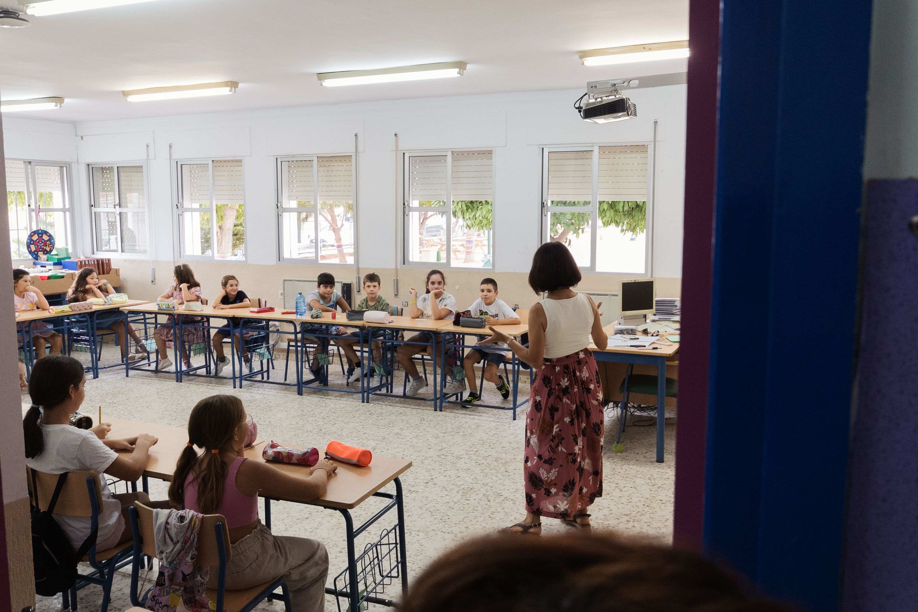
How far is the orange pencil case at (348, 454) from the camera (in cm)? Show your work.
Edges: (326, 447), (371, 460)
Actual span: about 20.9 cm
Apparent span = sqrt((371 - 326)^2 + (460 - 447)^2) = 47 px
Focal length: about 680 px
Depth = focal length * actual span / apparent span = 680 * 20.9 / 47 = 302.4 cm
